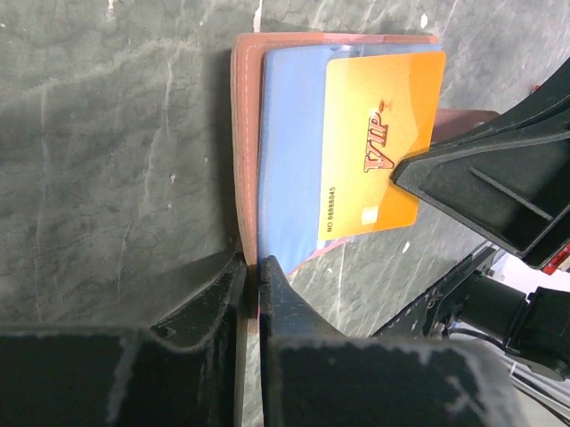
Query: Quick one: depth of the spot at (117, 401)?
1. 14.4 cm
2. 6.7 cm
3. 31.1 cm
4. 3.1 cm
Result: 4
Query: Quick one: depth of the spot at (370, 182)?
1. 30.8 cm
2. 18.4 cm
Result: 2
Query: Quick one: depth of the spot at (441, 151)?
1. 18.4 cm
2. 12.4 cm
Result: 1
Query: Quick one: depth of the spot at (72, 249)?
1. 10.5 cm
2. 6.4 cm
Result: 1
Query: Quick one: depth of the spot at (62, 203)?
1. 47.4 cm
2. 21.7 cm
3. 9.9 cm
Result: 3
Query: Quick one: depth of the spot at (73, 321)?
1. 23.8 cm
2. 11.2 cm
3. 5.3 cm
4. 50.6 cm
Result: 2
